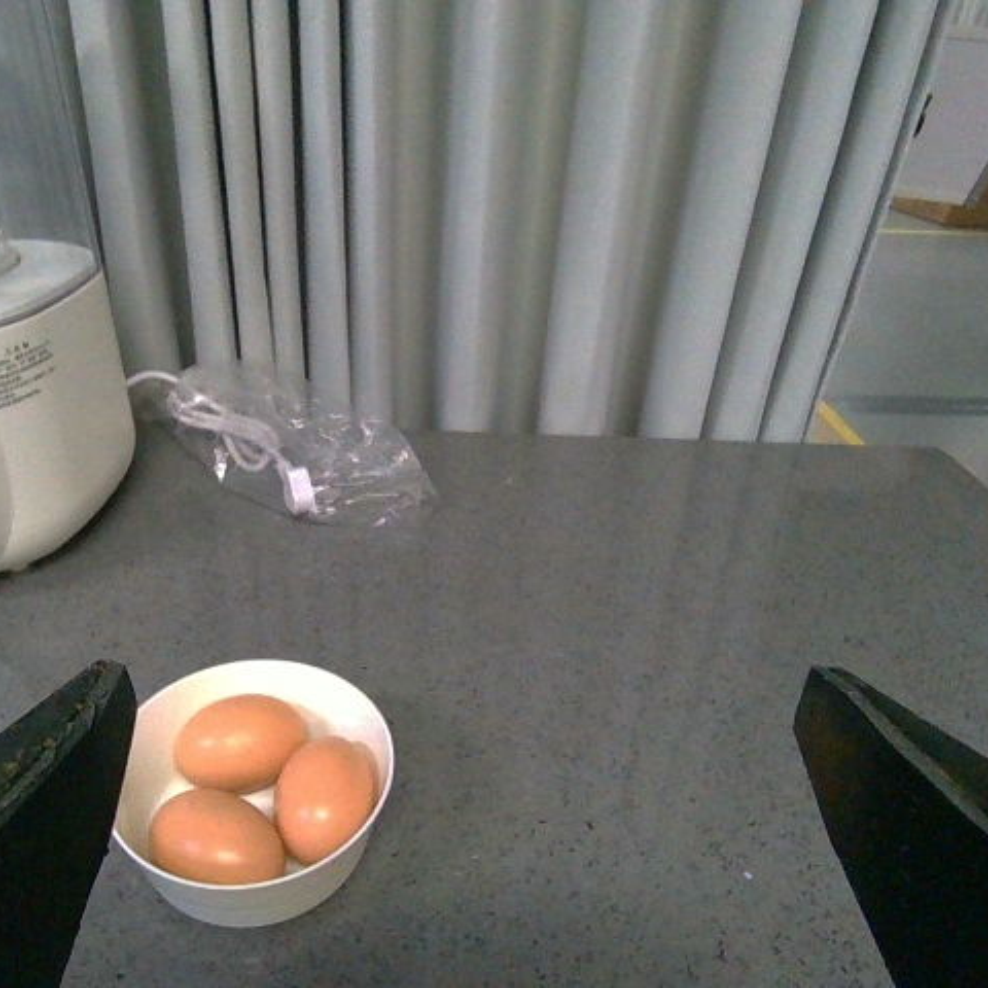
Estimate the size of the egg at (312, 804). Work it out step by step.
Physical span ~ 5.1 cm
Endpoints: (282, 835), (368, 749)
Span in the image = sqrt((368 - 282)**2 + (835 - 749)**2) = 122 px
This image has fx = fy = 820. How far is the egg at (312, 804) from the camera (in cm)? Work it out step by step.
Depth = focal length * physical span / span in the image = 820 * 5.1 / 122 = 34.3 cm
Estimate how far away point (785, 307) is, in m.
0.66
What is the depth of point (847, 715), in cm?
9.1
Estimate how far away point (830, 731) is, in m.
0.09
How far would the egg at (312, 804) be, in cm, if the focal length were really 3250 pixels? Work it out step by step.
Depth = focal length * physical span / span in the image = 3250 * 5.1 / 122 = 135.9 cm
